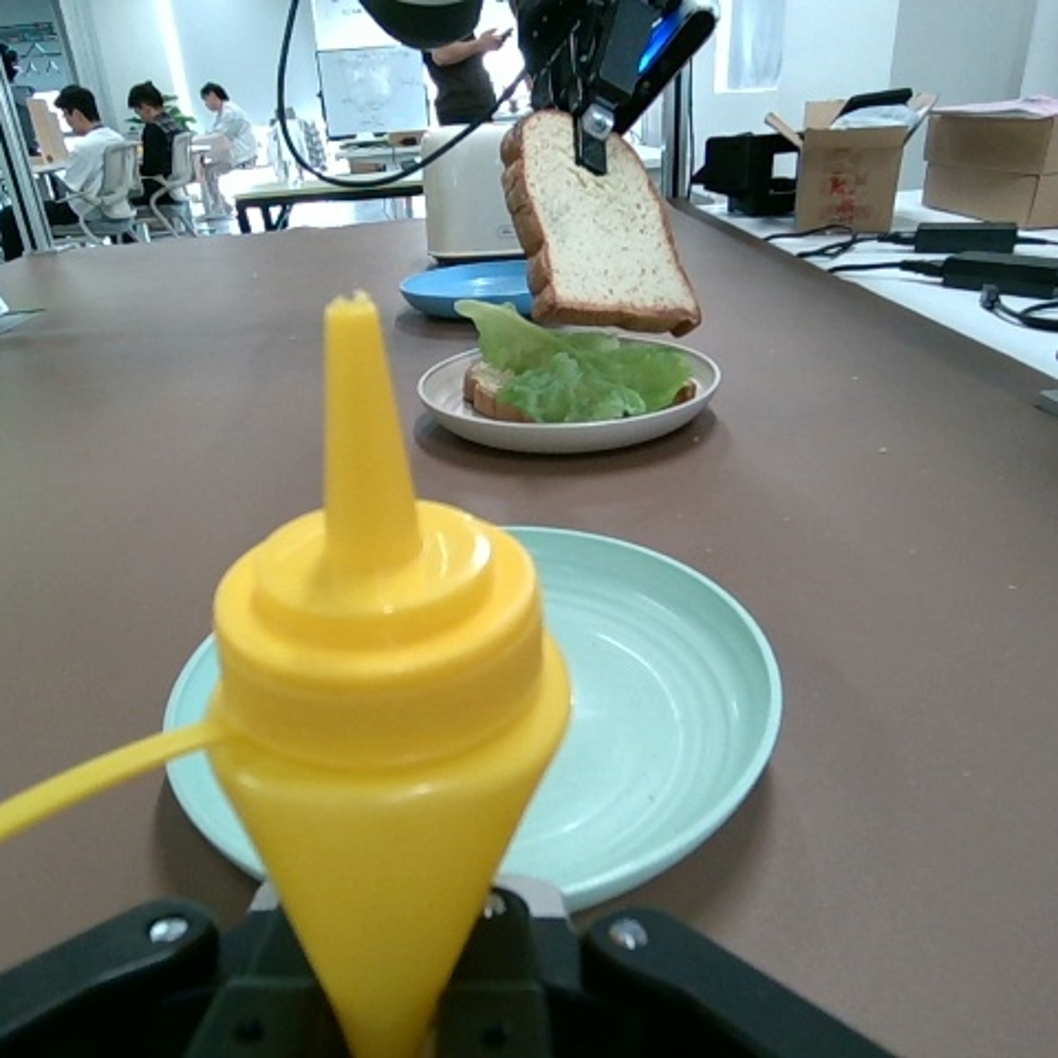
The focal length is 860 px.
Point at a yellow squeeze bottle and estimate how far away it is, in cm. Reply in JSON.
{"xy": [389, 699], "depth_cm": 8.3}
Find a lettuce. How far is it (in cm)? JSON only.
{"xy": [576, 375], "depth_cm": 51.6}
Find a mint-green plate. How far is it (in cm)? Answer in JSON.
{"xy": [668, 743], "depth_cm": 26.9}
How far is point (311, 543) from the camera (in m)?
0.093
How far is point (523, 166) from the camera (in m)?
0.528
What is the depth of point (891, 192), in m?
1.192
